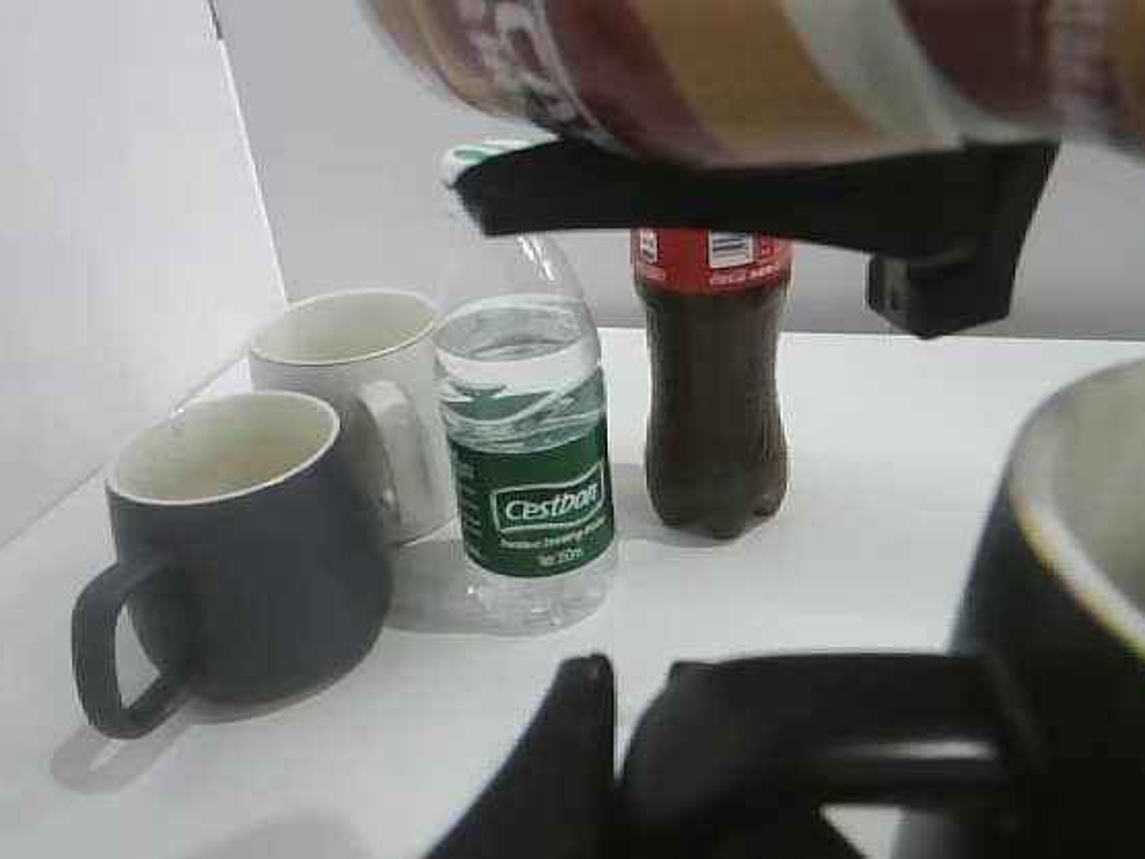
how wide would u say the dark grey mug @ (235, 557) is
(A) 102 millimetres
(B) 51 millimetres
A
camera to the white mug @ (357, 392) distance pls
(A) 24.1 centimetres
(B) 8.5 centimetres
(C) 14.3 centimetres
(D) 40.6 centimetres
D
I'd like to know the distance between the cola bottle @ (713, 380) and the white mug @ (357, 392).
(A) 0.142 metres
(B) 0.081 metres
A
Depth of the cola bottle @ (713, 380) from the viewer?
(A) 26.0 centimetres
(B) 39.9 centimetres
B
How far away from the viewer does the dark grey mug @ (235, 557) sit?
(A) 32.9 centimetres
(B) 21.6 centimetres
A
